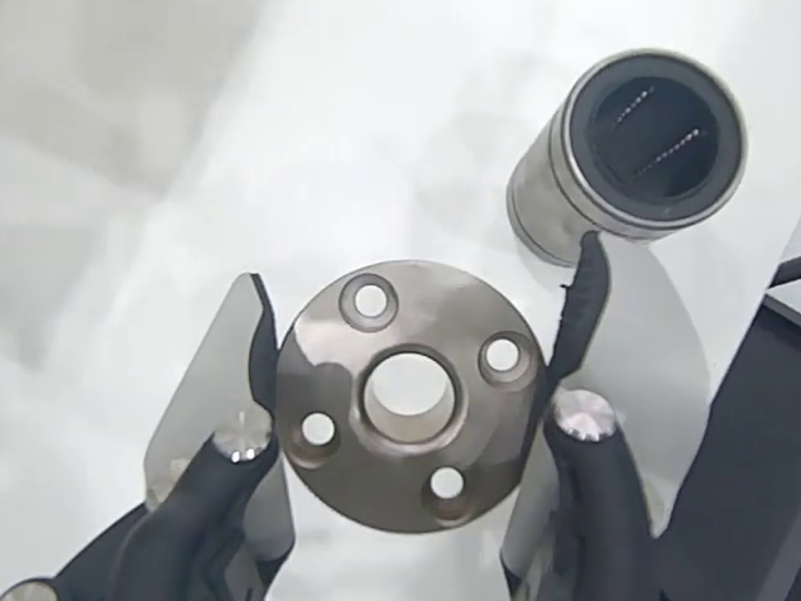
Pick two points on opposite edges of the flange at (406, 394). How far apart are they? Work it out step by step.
Actual size ≈ 5.1 cm
Opposite edges: (359, 523), (453, 268)
Apparent size = √((453 - 359)² + (523 - 268)²) = 272 px
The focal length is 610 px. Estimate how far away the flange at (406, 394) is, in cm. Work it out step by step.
Distance = focal length × actual size / apparent size = 610 × 5.1 / 272 = 11.4 cm
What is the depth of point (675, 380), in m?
0.093
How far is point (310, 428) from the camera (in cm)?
11.3
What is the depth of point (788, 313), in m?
0.774
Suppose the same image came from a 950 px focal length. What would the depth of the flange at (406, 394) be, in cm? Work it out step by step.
Distance = focal length × actual size / apparent size = 950 × 5.1 / 272 = 17.8 cm
